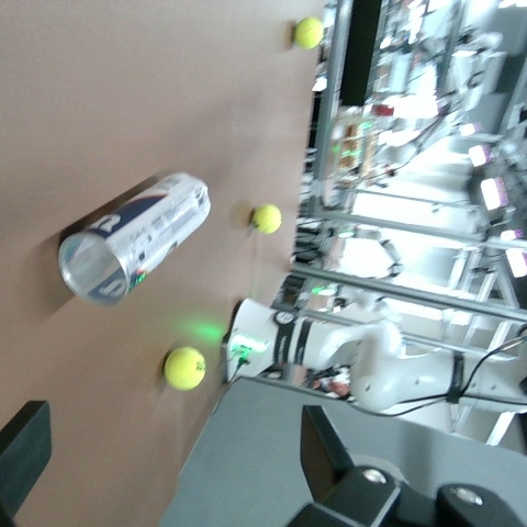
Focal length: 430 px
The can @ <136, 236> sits 25.0 centimetres from the gripper's fingertips.
